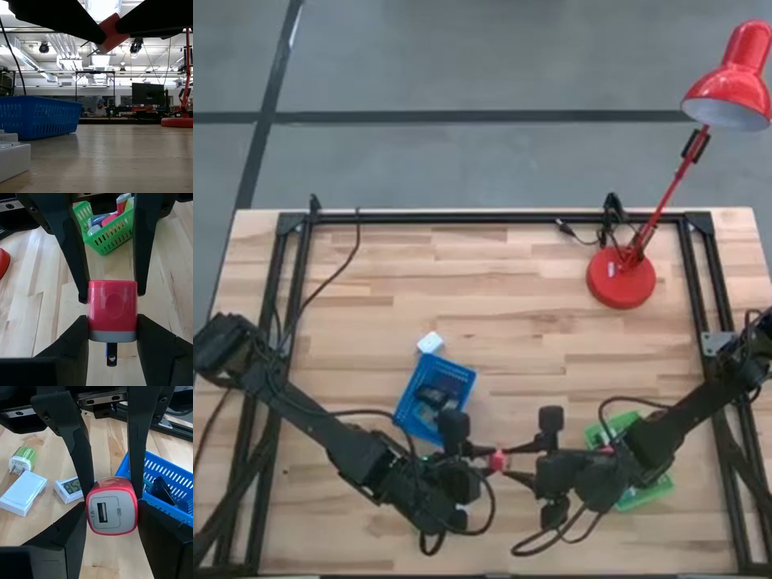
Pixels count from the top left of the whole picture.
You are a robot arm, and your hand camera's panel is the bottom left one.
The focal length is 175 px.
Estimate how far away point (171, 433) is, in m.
0.548
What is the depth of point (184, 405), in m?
0.154
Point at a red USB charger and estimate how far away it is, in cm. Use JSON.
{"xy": [111, 513], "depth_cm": 9.8}
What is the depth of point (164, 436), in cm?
53.2
